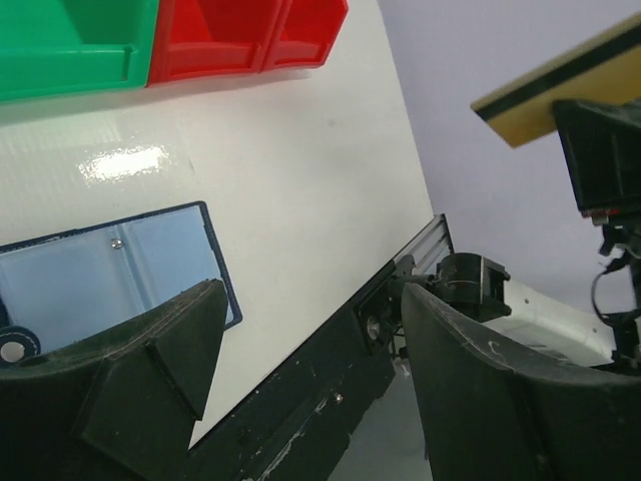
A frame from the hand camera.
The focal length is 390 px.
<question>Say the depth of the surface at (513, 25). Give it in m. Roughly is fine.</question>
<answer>about 0.62 meters</answer>
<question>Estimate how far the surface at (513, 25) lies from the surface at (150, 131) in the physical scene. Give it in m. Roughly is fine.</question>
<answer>about 0.60 meters</answer>
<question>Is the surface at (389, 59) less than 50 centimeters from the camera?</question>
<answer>no</answer>
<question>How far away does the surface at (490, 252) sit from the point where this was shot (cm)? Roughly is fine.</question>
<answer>about 77 centimeters</answer>
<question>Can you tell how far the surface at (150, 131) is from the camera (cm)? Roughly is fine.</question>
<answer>about 28 centimeters</answer>
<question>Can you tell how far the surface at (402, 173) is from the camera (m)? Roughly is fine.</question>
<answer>about 0.66 meters</answer>
